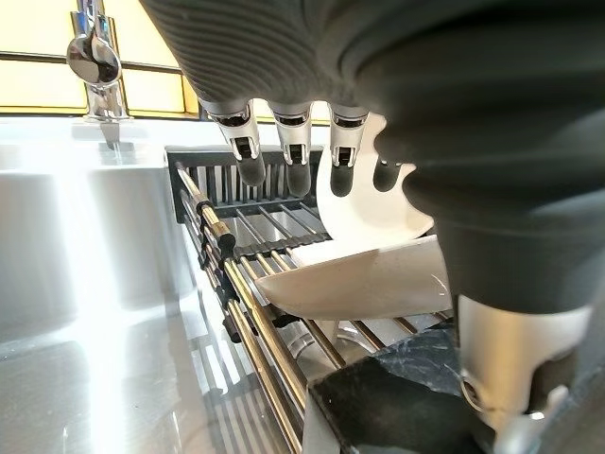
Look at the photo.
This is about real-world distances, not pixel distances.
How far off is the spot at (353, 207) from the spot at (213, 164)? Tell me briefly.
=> I get 7.2 in.
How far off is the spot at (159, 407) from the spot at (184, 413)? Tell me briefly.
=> I get 1.1 in.
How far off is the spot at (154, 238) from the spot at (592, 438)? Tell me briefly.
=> I get 16.4 in.
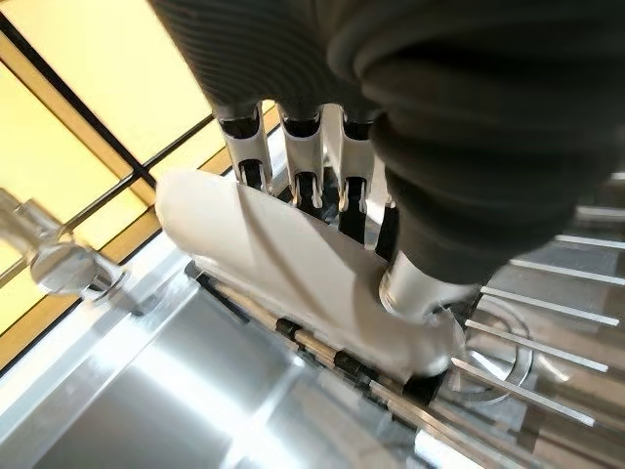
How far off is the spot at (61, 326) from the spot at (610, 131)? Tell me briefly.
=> I get 16.6 in.
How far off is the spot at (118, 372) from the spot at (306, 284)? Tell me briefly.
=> I get 11.8 in.
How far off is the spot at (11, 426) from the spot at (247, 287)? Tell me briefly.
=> I get 11.8 in.
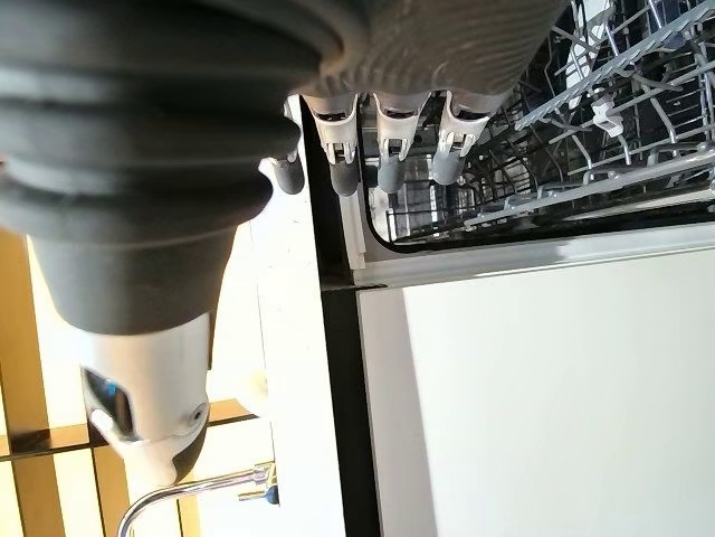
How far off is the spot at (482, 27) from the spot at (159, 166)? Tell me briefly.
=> I get 2.5 in.
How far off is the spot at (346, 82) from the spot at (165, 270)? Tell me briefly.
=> I get 2.1 in.
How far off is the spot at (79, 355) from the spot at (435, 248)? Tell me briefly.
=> I get 10.7 in.
